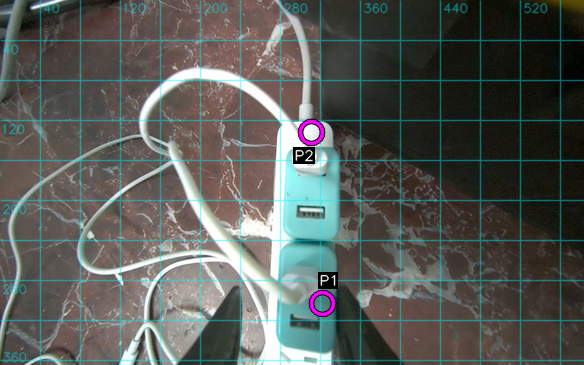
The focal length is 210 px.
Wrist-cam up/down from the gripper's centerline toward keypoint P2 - up
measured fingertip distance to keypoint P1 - 18 mm
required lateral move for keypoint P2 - right
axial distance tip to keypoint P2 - 81 mm
